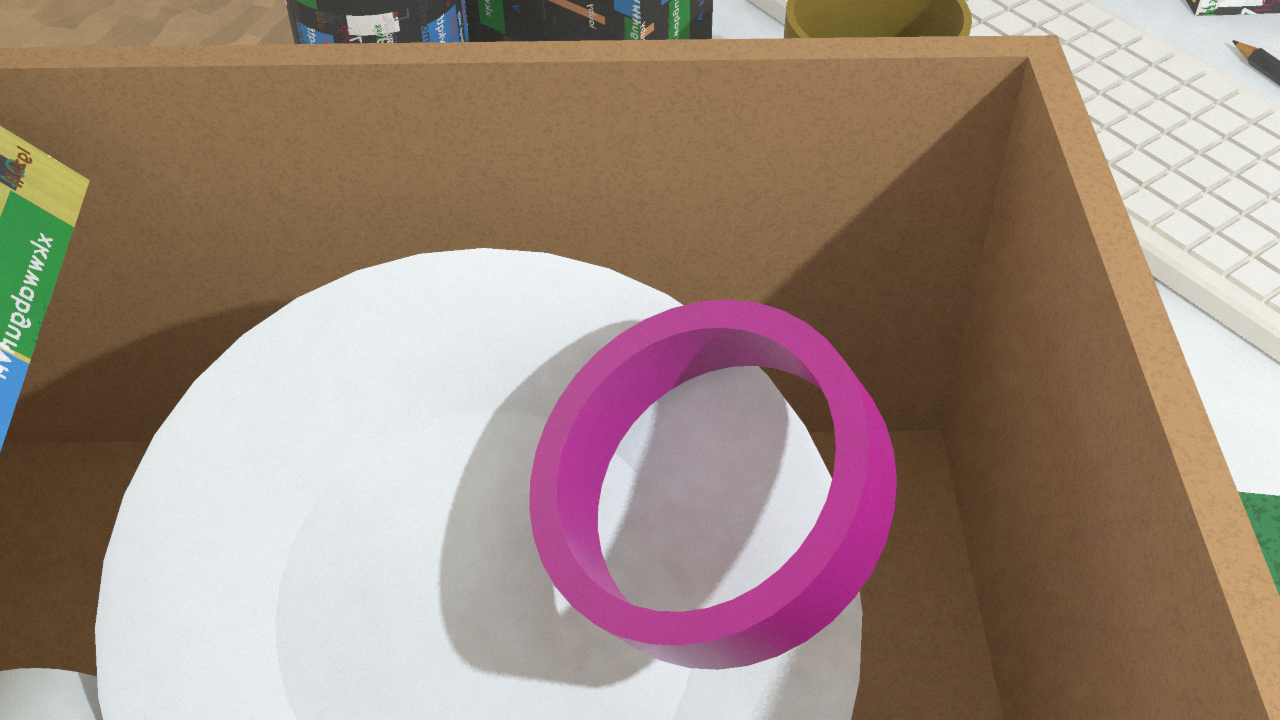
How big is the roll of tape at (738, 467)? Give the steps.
Physical span ≈ 9.1 cm
Edge pixels: (569, 603), (854, 375)
Span in pixels = √((854 − 569)² + (603 − 375)²) = 365 px
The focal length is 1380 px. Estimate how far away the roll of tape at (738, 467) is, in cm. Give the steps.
Depth = focal length × physical span / span in pixels = 1380 × 9.1 / 365 = 34.4 cm
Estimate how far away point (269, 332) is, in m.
0.39
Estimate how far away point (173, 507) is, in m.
0.38
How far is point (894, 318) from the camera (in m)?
0.48
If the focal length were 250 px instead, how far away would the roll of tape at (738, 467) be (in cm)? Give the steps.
Depth = focal length × physical span / span in pixels = 250 × 9.1 / 365 = 6.2 cm
